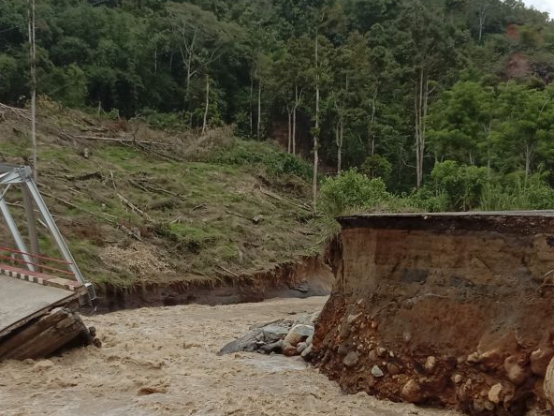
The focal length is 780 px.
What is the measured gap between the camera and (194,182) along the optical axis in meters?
40.5

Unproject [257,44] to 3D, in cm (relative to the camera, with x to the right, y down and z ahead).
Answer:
(-136, -1163, 5598)

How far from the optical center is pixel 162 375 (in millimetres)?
15757

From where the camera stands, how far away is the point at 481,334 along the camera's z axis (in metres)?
12.6

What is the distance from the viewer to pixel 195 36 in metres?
54.2

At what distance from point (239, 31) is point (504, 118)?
25717 millimetres

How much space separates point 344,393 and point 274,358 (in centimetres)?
382

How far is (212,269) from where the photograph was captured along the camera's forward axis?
31.2 meters

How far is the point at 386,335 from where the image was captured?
46.9 feet

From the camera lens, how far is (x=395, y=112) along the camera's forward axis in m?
49.8

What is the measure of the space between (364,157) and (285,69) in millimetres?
7469

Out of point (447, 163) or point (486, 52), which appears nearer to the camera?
point (447, 163)

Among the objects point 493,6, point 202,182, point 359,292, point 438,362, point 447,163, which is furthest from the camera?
point 493,6

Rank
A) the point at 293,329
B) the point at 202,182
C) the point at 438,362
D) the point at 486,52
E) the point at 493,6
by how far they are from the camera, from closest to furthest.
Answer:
the point at 438,362 < the point at 293,329 < the point at 202,182 < the point at 486,52 < the point at 493,6

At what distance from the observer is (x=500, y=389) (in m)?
11.7

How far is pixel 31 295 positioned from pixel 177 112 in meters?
36.8

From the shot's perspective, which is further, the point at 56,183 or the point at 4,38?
the point at 4,38

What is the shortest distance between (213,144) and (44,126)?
9.96 m

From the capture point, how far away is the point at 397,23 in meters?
57.5

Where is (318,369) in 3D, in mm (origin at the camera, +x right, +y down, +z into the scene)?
(865, 3349, 16102)

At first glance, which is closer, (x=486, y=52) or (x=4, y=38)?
(x=4, y=38)

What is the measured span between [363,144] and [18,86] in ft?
70.6

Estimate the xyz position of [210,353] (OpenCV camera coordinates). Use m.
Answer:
(-1.59, 3.46, 18.46)
